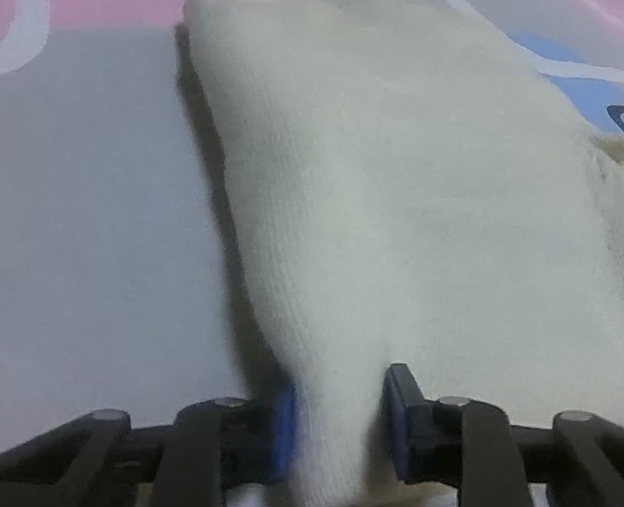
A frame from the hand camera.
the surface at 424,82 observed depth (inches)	9.5
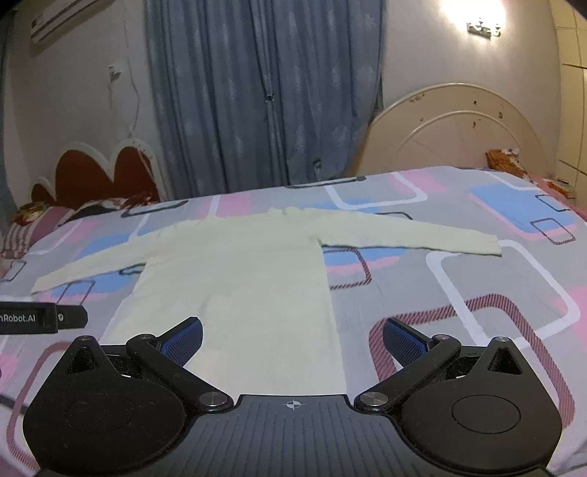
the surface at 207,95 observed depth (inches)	50.2
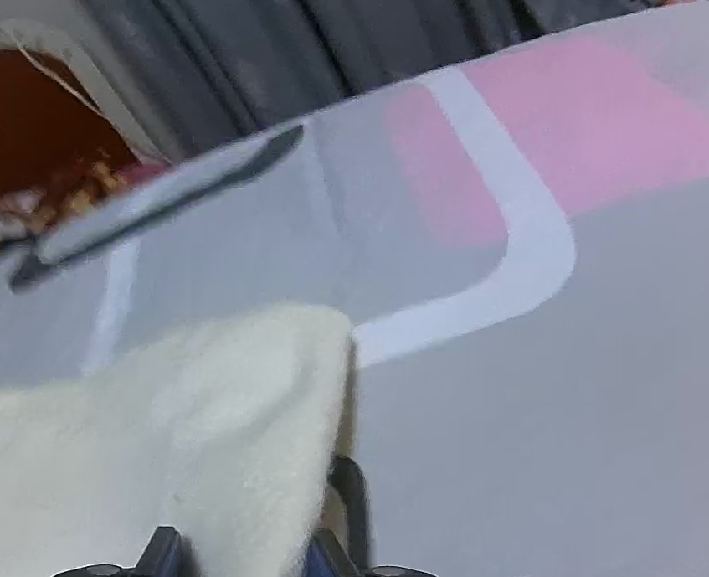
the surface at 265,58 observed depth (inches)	42.6
